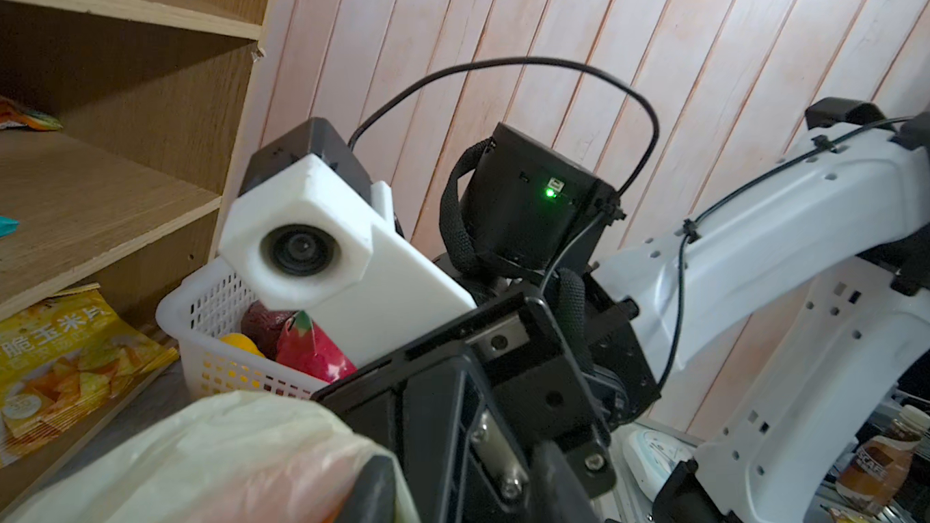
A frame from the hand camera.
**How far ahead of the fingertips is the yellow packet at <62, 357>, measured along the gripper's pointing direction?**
224 millimeters

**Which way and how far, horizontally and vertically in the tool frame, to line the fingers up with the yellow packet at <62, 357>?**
318 millimeters left, 180 millimeters down

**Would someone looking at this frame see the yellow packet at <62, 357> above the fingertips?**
yes

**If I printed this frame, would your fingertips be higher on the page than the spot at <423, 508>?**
yes

